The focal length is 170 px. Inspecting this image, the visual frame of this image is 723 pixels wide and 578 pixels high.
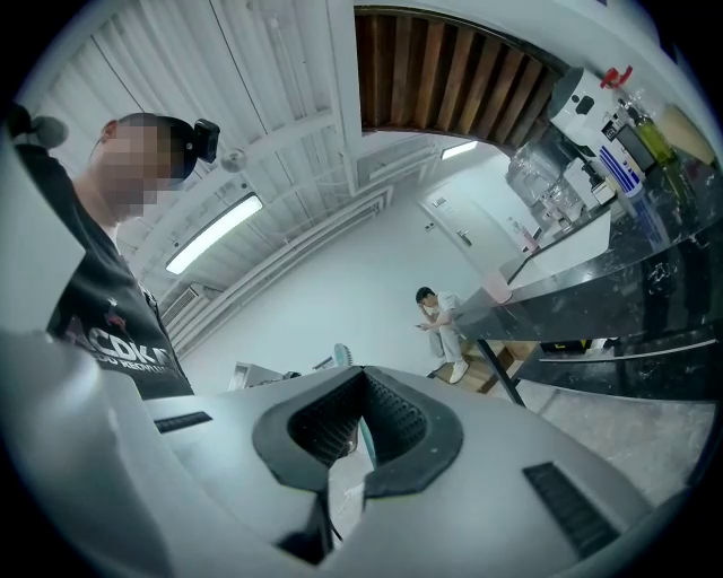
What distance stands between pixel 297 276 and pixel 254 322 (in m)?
0.972

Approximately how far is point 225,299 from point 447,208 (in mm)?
3858

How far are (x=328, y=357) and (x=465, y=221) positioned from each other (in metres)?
3.058

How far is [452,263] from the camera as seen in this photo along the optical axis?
94.32 inches

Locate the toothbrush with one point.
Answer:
(342, 358)

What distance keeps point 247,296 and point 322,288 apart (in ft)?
3.839

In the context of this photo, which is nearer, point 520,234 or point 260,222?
point 520,234

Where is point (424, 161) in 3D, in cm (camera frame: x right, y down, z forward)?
(97.4, -191.2, 233.5)

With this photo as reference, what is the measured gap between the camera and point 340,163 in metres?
1.877

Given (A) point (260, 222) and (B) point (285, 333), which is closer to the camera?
(A) point (260, 222)

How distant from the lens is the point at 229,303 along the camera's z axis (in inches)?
81.27

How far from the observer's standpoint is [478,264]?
2345mm

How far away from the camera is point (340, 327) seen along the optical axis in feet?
7.261

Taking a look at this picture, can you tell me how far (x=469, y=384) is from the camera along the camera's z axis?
1.229 m

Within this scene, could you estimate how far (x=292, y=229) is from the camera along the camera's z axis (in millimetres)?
2312

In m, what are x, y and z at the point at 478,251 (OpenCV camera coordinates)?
(1.840, -0.471, 2.413)

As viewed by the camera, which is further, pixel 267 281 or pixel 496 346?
pixel 267 281

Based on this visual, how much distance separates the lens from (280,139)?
3.762 ft
